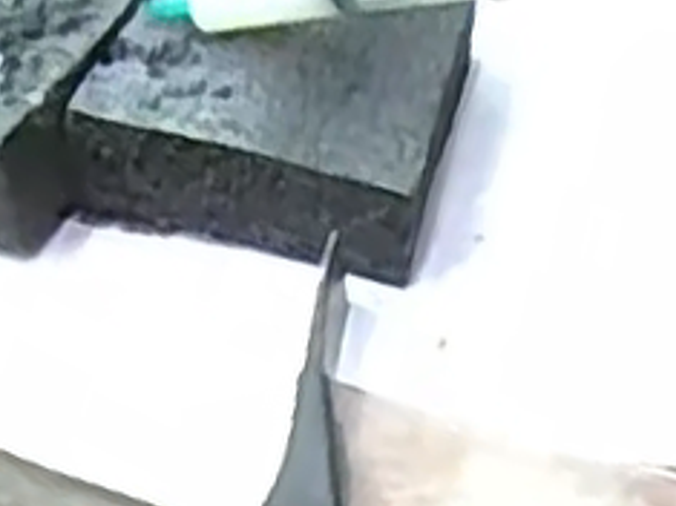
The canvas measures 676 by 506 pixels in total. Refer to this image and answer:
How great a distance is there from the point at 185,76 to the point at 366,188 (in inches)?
2.27

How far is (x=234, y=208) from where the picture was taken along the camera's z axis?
406mm

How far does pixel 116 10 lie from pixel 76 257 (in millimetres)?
67

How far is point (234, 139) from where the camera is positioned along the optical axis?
1.299 ft

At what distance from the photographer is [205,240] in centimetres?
41.5

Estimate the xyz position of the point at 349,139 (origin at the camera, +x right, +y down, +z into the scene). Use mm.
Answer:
(3, -27, 395)

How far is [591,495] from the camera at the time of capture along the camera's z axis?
0.359m

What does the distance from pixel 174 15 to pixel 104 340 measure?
0.084 m

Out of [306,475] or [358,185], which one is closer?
[306,475]

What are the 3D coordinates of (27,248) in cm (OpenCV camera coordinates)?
(-7.6, -0.1, 41.2)

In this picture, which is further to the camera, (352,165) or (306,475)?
(352,165)

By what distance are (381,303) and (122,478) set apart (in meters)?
0.080

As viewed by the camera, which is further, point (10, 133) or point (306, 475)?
point (10, 133)

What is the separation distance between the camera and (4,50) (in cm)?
42.8

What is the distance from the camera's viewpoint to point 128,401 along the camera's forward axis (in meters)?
0.421

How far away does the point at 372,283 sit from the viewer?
1.317 feet

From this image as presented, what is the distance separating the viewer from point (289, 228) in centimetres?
40.3

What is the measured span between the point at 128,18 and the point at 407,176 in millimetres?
95

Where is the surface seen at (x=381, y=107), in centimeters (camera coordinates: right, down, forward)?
(1.0, -3.5, 40.4)

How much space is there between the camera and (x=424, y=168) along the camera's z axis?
1.281 ft
